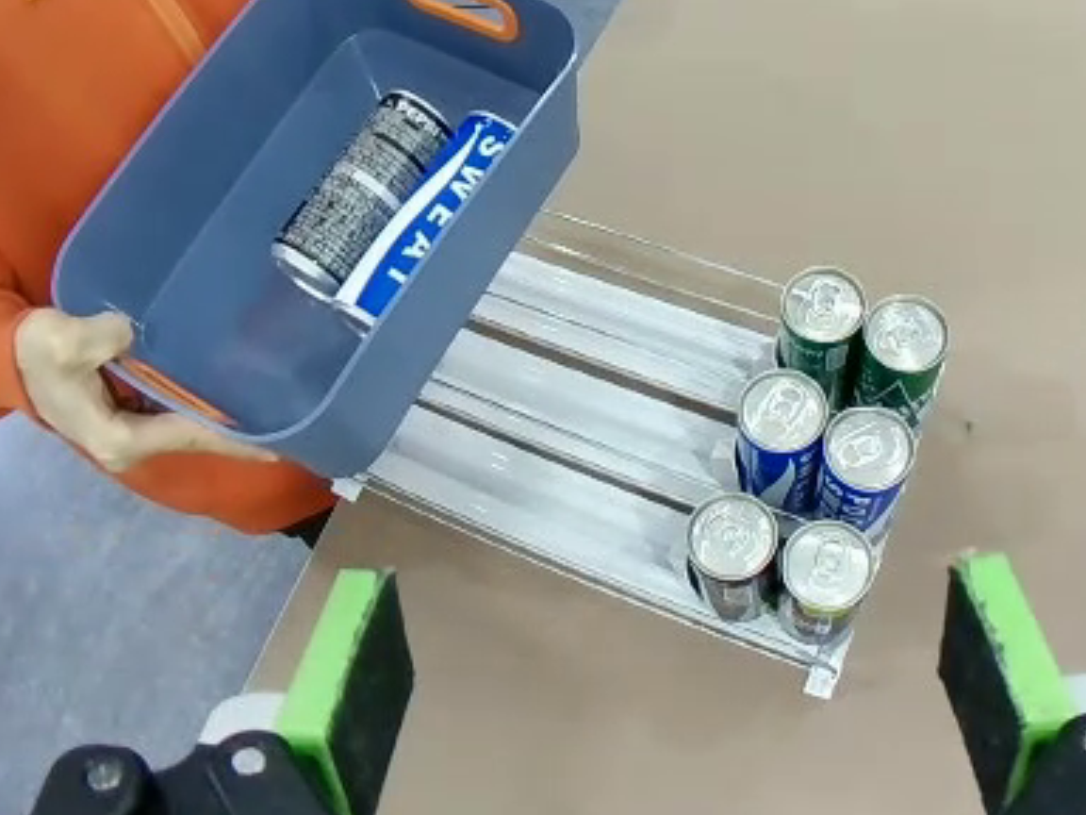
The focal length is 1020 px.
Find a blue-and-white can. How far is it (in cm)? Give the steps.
Pixel: (781, 414)
Edges: (738, 433), (819, 446)
Size in the image = sqrt((819 - 738)**2 + (446 - 433)**2) = 82 px
Physical size ~ 4.6 cm
Depth = focal length * physical size / size in the image = 1020 * 4.6 / 82 = 57.2 cm
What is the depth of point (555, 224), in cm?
81.8
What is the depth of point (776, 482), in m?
0.594
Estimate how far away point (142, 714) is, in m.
1.441
